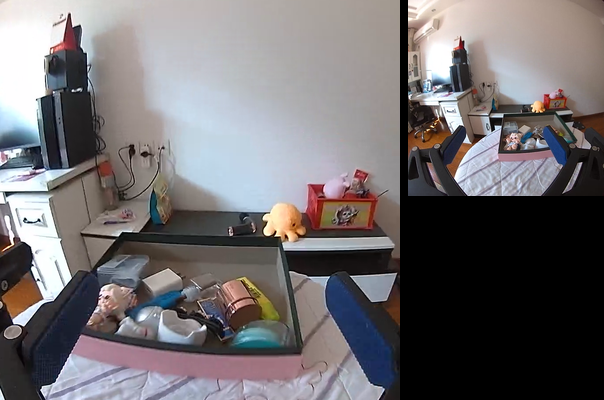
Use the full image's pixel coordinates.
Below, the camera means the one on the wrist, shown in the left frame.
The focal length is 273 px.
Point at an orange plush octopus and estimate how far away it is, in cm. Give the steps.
Location: (284, 222)
Edge pixels: (263, 222), (303, 222)
Apparent size = 303 - 263 = 40 px
Actual size ≈ 18.2 cm
Depth = focal length × actual size / apparent size = 273 × 18.2 / 40 = 124.2 cm
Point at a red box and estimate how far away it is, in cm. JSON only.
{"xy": [341, 206], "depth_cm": 117.1}
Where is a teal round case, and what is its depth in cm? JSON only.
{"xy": [257, 336], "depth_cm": 25.0}
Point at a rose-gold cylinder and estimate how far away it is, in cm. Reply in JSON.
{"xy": [242, 303], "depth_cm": 30.7}
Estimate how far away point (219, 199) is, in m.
1.458
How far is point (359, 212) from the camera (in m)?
1.165
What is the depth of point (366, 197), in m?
1.186
